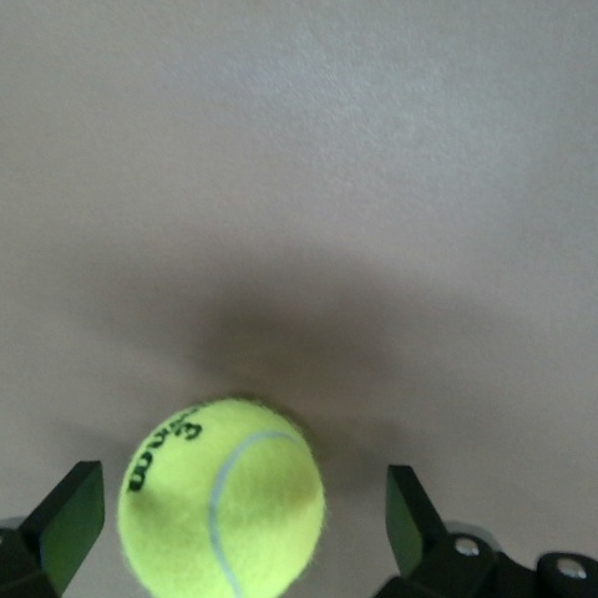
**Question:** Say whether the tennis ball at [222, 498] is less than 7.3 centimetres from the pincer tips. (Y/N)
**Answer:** Y.

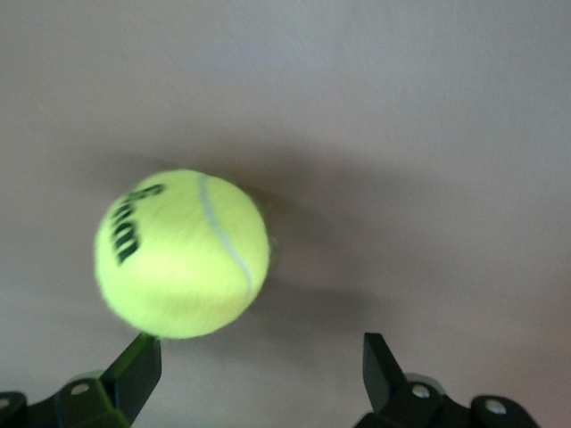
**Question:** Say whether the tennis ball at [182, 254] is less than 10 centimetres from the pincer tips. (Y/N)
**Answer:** Y.

